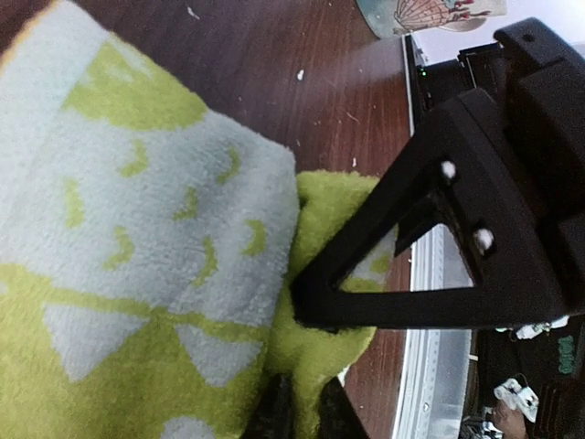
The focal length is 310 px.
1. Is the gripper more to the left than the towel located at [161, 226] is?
no
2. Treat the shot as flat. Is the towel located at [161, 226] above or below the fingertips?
above
